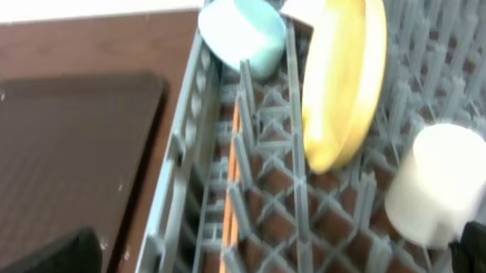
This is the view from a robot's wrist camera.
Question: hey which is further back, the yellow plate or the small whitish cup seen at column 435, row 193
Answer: It would be the yellow plate.

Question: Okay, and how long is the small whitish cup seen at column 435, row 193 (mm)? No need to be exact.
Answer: That's around 104 mm.

